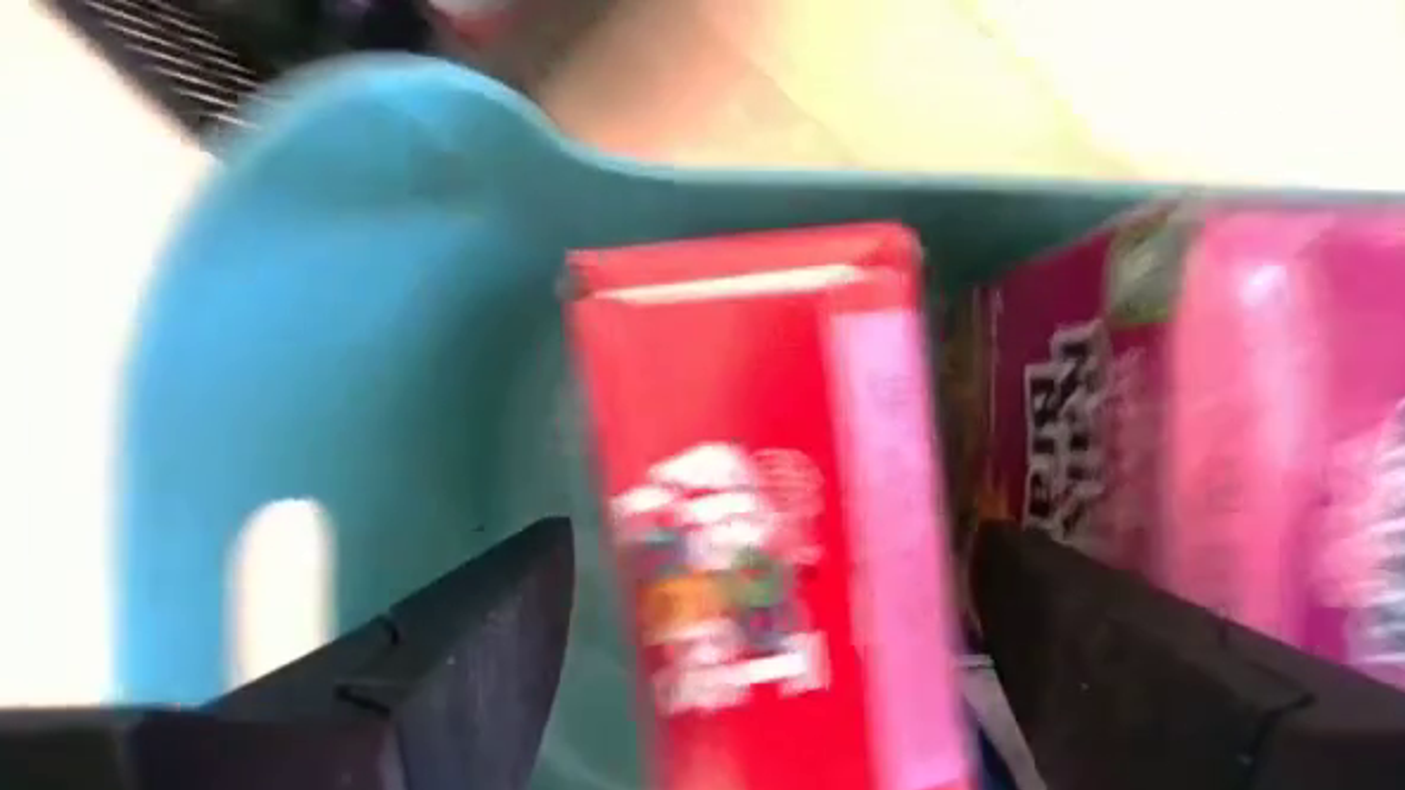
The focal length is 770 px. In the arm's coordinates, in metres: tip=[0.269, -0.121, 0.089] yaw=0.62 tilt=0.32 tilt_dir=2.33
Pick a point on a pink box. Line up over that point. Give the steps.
Pink box: pixel (1306, 404)
Going straight down, the gripper lands at: (782, 552)
Gap right in the picture ≈ 0.056 m
Gap up in the picture ≈ 0.022 m
Picture right, in the arm's axes = (cos(yaw), sin(yaw)) = (cos(0.62), sin(0.62)) = (0.814, 0.581)
Picture up, in the arm's axes = (-sin(yaw), cos(yaw)) = (-0.581, 0.814)
Move = gap right × picture right + gap up × picture up = 0.056 × (0.814, 0.581) + 0.022 × (-0.581, 0.814) = (0.033, 0.050) m
Goal = tip + move = (0.269, -0.121) + (0.033, 0.050) = (0.302, -0.071) m
Length of the move = √(0.033² + 0.050²) = 0.060 m
Lined up already (within 0.02 m)? 0.060 ≥ 0.02, so no
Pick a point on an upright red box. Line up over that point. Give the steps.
Upright red box: pixel (760, 475)
Going straight down, the gripper lands at: (782, 552)
Gap right in the picture ≈ -0.004 m
Gap up in the picture ≈ 0.014 m
Picture right, in the arm's axes = (cos(yaw), sin(yaw)) = (cos(0.62), sin(0.62)) = (0.814, 0.581)
Picture up, in the arm's axes = (-sin(yaw), cos(yaw)) = (-0.581, 0.814)
Move = gap right × picture right + gap up × picture up = -0.004 × (0.814, 0.581) + 0.014 × (-0.581, 0.814) = (-0.011, 0.009) m
Goal = tip + move = (0.269, -0.121) + (-0.011, 0.009) = (0.258, -0.112) m
Length of the move = √((-0.011)² + 0.009²) = 0.014 m
Lined up already (within 0.02 m)? 0.014 < 0.02, so yes
